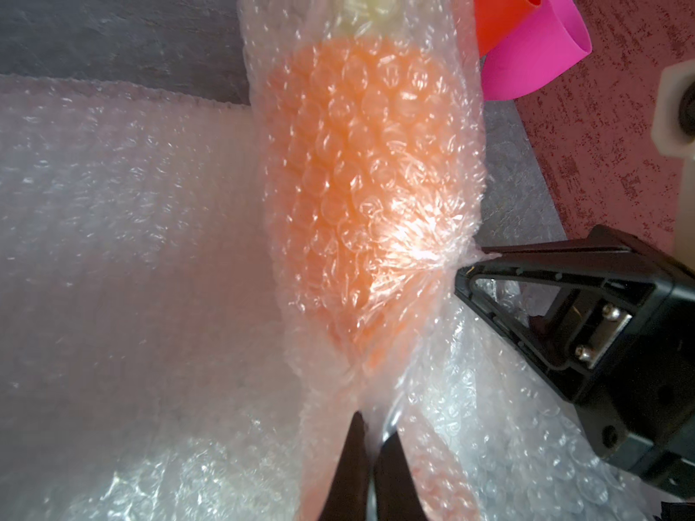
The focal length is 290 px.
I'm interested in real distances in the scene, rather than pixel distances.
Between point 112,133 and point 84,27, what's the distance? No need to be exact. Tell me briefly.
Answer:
Just about 10 cm.
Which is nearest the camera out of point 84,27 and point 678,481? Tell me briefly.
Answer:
Point 678,481, I think.
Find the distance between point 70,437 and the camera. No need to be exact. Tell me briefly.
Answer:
Close to 14 cm.
